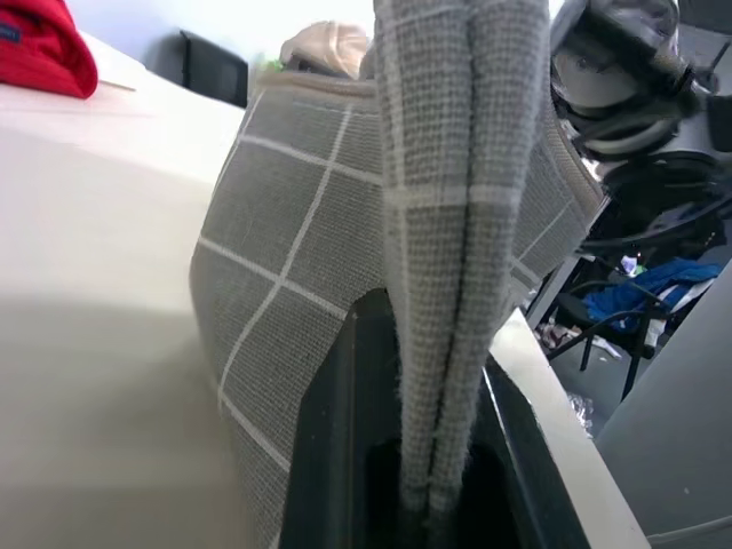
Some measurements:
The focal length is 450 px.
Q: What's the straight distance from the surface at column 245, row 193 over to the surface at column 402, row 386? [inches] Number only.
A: 3.6
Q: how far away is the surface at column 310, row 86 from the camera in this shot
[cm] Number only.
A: 12.9
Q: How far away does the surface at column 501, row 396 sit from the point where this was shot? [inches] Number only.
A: 2.7
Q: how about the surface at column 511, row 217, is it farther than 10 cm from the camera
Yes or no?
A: no
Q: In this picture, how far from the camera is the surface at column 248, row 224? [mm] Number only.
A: 129
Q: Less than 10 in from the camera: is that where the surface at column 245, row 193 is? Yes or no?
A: yes
